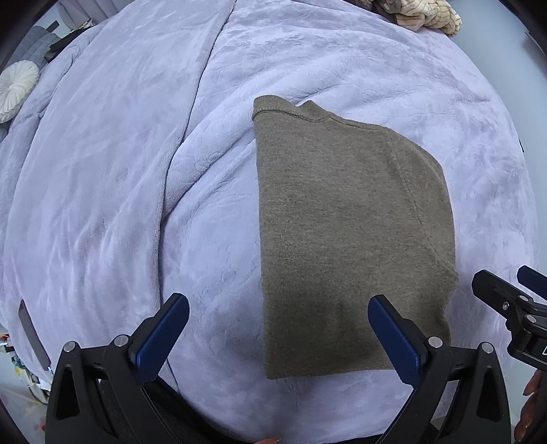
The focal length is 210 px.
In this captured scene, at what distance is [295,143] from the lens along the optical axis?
23.0 cm

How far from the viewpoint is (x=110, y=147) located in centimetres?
26.8

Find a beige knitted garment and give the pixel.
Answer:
(414, 13)

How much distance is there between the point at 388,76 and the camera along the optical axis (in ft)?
0.85

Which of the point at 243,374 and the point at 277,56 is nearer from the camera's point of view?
the point at 243,374

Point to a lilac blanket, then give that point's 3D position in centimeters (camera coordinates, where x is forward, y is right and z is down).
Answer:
[135,169], at (24.7, -19.0, -7.5)

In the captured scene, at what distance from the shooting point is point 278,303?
19.5cm

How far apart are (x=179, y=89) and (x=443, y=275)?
45.2cm

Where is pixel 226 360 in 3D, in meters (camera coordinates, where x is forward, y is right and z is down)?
(0.209, -0.056, 0.162)

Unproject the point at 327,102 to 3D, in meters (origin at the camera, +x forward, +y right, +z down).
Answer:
(0.263, 0.076, -0.171)

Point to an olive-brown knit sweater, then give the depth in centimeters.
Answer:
(348, 233), 20.5 centimeters

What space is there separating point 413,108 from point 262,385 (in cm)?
45.3

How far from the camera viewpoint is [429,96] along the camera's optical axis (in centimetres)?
25.5

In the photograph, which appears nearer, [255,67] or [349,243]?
[349,243]

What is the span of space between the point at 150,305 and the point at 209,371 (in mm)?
109

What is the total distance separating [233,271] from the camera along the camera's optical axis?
227mm

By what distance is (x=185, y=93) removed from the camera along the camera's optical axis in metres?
0.27

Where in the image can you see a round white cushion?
[16,89]

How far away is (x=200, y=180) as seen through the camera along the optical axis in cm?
24.7

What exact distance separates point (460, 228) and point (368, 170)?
0.17 m

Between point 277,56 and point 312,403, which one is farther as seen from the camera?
point 277,56
